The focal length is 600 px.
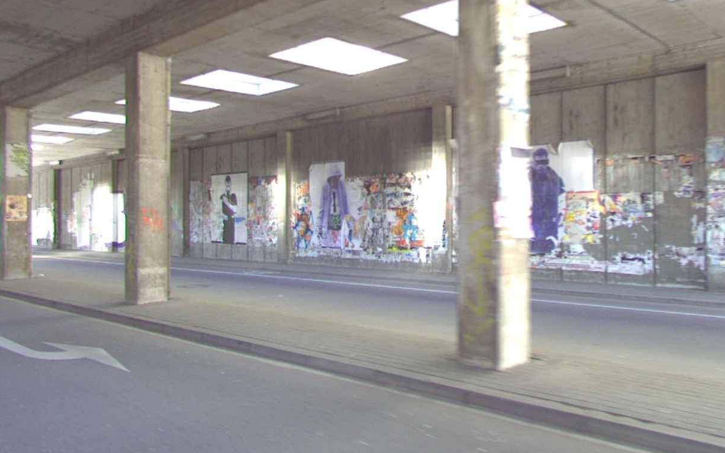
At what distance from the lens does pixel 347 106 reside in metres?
18.1

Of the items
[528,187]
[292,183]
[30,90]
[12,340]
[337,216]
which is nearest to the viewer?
[528,187]

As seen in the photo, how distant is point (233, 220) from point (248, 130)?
3507 mm

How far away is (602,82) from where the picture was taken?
41.6 ft

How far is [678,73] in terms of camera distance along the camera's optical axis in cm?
1171

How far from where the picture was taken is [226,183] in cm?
2425

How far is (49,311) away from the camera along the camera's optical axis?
36.0 ft

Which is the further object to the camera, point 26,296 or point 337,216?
point 337,216

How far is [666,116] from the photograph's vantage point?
39.1 feet

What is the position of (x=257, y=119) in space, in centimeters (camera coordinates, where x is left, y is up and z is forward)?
(346, 351, 2043)

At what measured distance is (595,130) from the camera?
13029mm

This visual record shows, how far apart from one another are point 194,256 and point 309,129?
9.00 m

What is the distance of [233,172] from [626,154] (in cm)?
1563

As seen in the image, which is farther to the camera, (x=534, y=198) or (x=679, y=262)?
(x=679, y=262)

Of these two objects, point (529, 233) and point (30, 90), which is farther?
point (30, 90)

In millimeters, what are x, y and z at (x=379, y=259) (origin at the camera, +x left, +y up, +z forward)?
(-550, -960, 18015)

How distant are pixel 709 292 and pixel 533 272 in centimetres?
795

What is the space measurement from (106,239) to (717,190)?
29.3m

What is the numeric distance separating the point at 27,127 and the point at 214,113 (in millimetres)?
5228

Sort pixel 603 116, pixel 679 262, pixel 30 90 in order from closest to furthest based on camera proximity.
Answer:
pixel 679 262 → pixel 603 116 → pixel 30 90

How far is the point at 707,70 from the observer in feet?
36.5

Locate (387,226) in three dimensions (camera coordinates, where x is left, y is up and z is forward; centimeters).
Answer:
(-76, 0, 1781)

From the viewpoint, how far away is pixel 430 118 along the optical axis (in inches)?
649
